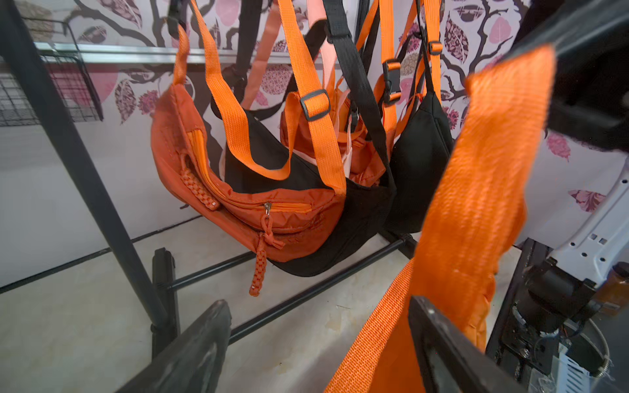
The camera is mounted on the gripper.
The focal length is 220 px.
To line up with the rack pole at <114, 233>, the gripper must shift left.
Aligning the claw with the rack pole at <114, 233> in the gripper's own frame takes 23.1 cm left and 6.9 cm down.
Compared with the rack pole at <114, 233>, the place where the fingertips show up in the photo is lower.
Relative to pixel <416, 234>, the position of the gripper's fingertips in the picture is lower.
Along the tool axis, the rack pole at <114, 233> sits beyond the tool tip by 14.1 cm.
